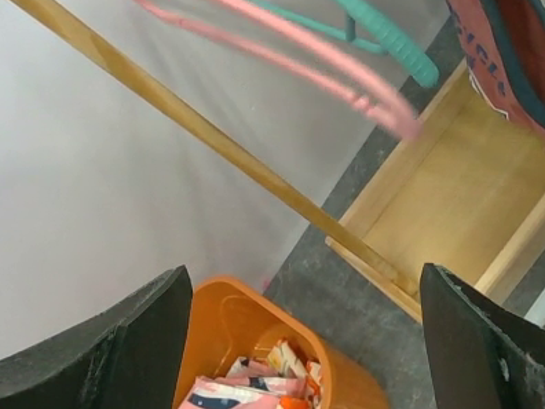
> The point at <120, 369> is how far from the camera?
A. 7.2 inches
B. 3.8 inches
B
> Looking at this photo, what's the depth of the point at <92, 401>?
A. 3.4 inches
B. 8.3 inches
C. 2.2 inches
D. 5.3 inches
A
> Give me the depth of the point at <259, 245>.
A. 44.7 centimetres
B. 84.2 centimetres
B
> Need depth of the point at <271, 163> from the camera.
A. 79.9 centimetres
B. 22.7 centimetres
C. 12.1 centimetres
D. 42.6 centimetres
A
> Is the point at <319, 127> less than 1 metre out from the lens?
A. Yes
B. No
A
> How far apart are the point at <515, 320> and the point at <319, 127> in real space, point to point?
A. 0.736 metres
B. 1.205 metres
A
